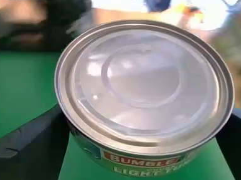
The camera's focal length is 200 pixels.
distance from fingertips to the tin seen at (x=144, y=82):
2 cm.
